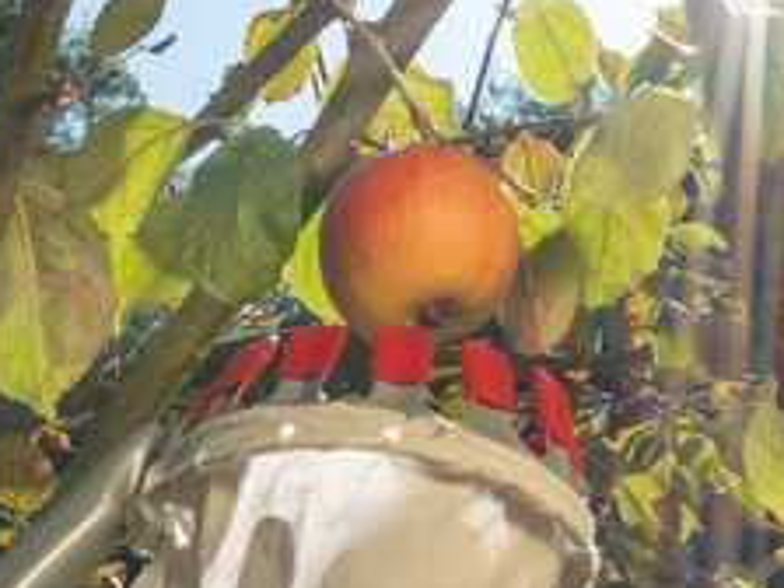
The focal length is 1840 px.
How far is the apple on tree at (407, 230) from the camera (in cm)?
84.0
